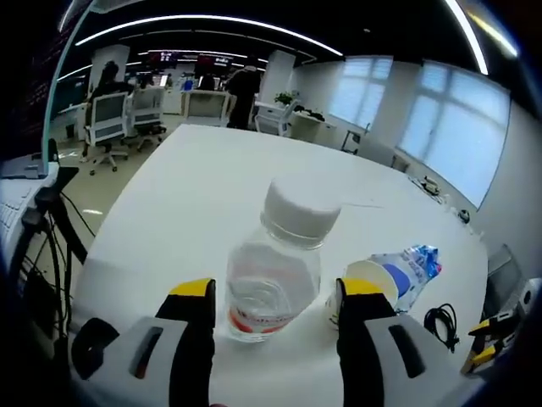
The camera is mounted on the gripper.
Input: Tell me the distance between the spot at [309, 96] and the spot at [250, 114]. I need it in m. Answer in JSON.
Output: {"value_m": 3.456}
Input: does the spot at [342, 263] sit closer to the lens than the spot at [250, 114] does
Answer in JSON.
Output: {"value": true}
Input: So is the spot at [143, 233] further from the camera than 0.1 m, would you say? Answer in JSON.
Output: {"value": true}
